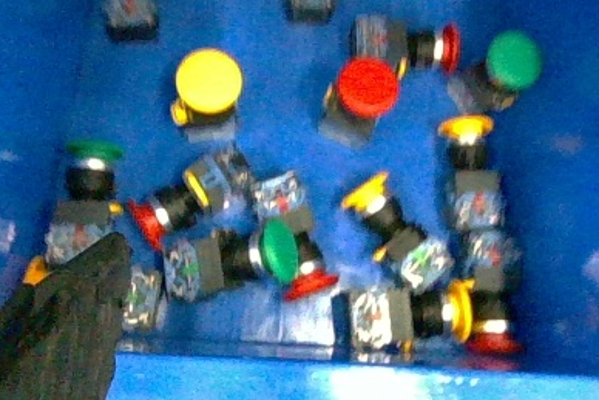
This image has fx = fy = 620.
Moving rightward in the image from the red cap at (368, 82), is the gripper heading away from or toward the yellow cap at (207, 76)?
away from
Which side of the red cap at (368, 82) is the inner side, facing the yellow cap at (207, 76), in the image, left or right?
left
